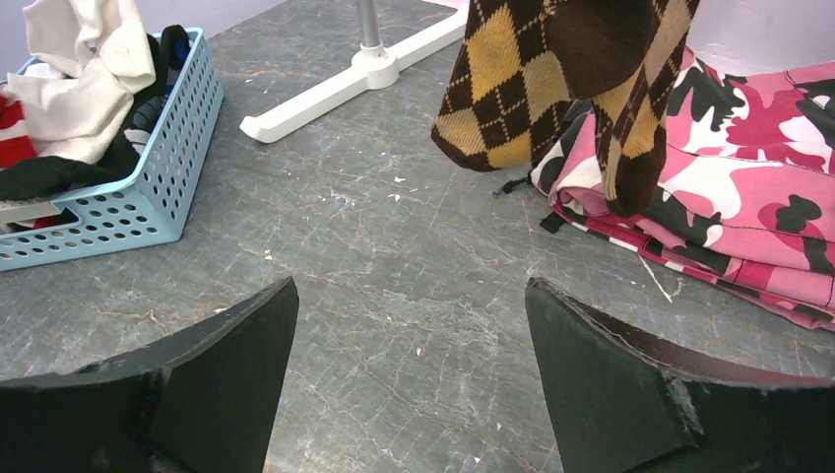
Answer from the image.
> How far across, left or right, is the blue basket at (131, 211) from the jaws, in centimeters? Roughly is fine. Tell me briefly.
About 24 cm left, I think.
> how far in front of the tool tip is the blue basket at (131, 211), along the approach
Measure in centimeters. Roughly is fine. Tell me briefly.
16 cm or so.
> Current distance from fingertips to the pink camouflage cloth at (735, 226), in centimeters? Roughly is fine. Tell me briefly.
Roughly 28 cm.
